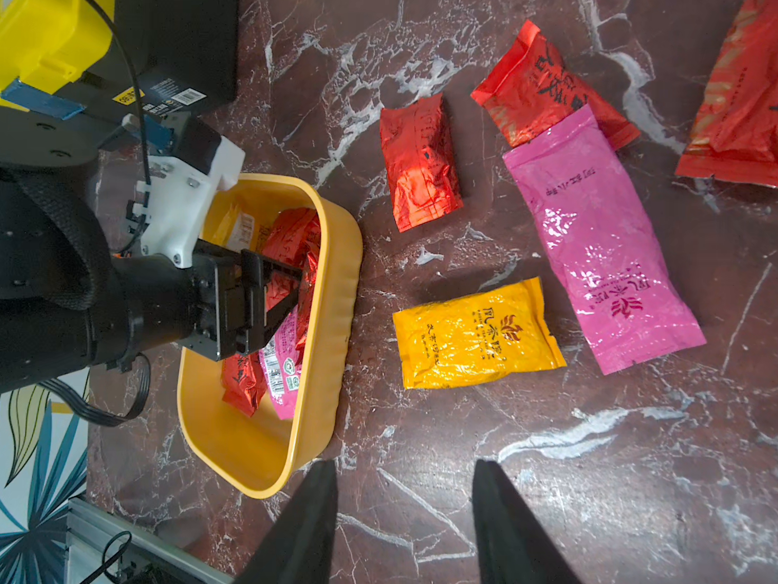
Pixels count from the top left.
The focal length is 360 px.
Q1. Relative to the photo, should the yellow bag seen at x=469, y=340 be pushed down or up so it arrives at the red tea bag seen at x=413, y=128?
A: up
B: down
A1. A

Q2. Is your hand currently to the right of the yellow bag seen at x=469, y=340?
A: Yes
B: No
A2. B

